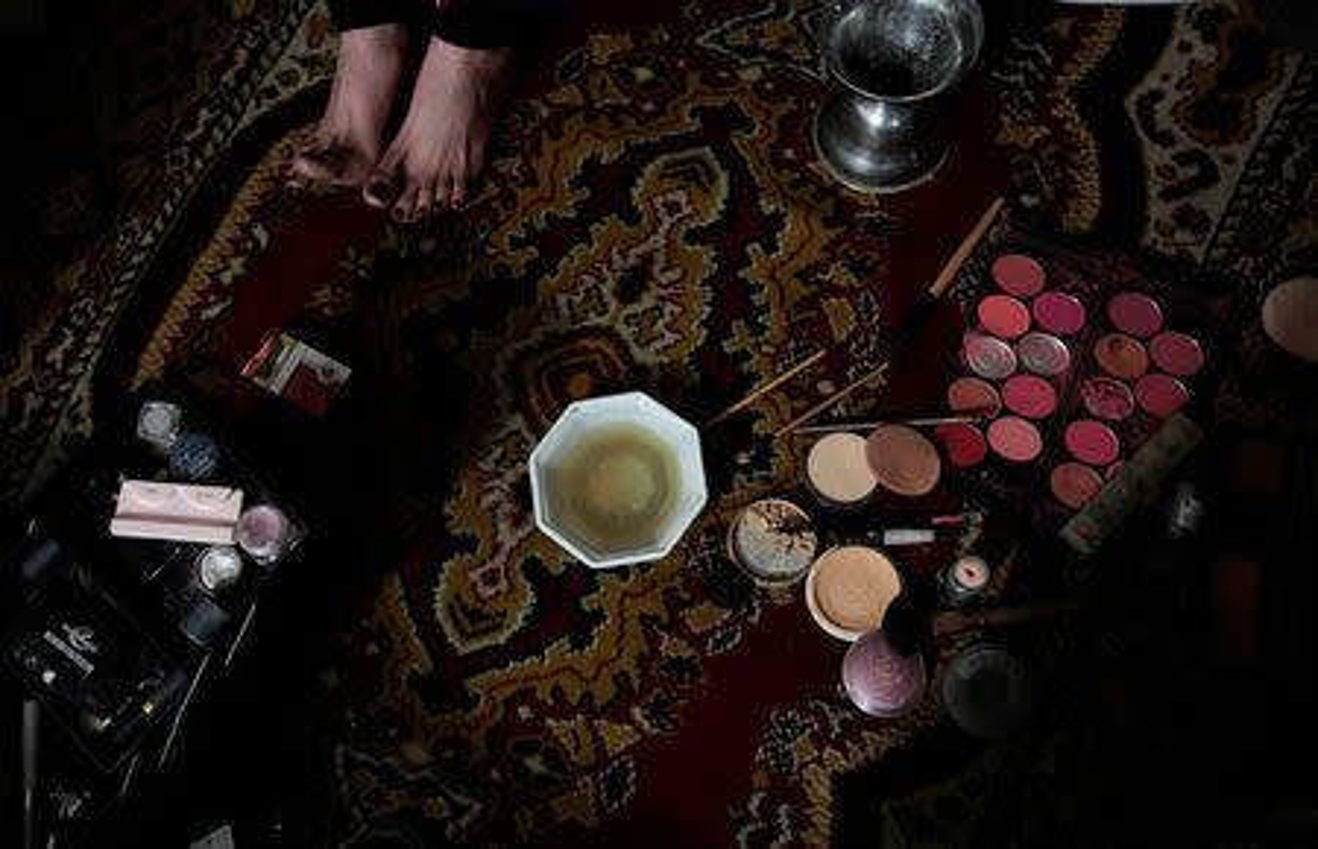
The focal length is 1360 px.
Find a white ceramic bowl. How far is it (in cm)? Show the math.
Pixel: (607, 417)
Opposite edges: (531, 496), (698, 452)
Size in pixels = √((698 − 531)² + (496 − 452)²) = 173 px
Real size ≈ 13.1 cm
Distance from the camera = focal length × real size / size in pixels = 1360 × 13.1 / 173 = 103.0 cm
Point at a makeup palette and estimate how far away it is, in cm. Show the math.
Pixel: (1067, 367)
Opposite edges: (976, 484), (1140, 270)
Size in pixels = √((1140 − 976)² + (484 − 270)²) = 270 px
Real size ≈ 21.0 cm
Distance from the camera = focal length × real size / size in pixels = 1360 × 21.0 / 270 = 105.8 cm
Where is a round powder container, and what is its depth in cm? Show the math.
Pixel: (850, 589)
Opposite edges: (821, 625), (883, 554)
Size in pixels = √((883 − 821)² + (625 − 554)²) = 94 px
Real size ≈ 7.1 cm
Distance from the camera = focal length × real size / size in pixels = 1360 × 7.1 / 94 = 102.7 cm
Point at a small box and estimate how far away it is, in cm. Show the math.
Pixel: (297, 373)
Opposite edges: (253, 355), (338, 390)
Size in pixels = √((338 − 253)² + (390 − 355)²) = 92 px
Real size ≈ 7.5 cm
Distance from the camera = focal length × real size / size in pixels = 1360 × 7.5 / 92 = 110.9 cm
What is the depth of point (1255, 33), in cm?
119.5
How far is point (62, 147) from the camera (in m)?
1.23
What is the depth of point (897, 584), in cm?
104.2
